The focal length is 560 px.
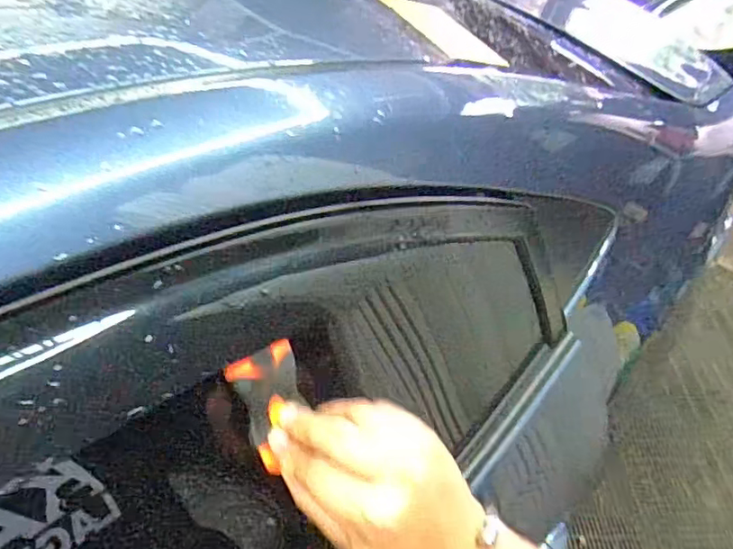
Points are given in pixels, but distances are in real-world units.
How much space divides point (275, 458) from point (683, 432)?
1.768 metres

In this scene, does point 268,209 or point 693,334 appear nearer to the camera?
point 268,209

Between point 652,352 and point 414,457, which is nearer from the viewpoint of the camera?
point 414,457

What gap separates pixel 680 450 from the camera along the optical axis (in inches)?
67.45

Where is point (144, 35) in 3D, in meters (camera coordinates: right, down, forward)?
(-0.154, -0.165, 0.390)

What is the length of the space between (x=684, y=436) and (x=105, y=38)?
189.0 cm

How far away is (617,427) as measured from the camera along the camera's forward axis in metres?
1.727

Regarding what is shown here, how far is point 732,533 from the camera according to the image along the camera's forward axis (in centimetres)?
159.2

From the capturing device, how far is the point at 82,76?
0.343 m

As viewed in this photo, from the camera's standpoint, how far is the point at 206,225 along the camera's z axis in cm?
35.0

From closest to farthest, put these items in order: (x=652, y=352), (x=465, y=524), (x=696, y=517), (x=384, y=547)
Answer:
(x=384, y=547)
(x=465, y=524)
(x=696, y=517)
(x=652, y=352)

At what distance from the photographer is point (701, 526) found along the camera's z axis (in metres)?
1.599

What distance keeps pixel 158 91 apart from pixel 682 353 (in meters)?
1.917

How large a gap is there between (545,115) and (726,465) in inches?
51.37

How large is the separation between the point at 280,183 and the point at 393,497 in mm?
207

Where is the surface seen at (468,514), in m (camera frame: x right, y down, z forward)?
(0.063, 0.150, 0.347)

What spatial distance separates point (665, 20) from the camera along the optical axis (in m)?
2.323

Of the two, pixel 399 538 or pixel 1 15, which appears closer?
pixel 399 538

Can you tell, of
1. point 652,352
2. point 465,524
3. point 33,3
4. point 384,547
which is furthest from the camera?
point 652,352

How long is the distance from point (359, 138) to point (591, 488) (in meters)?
1.487

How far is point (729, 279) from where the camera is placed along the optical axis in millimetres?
2264

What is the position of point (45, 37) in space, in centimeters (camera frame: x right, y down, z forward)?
(-20.7, -15.2, 35.9)

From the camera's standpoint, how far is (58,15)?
0.379 meters
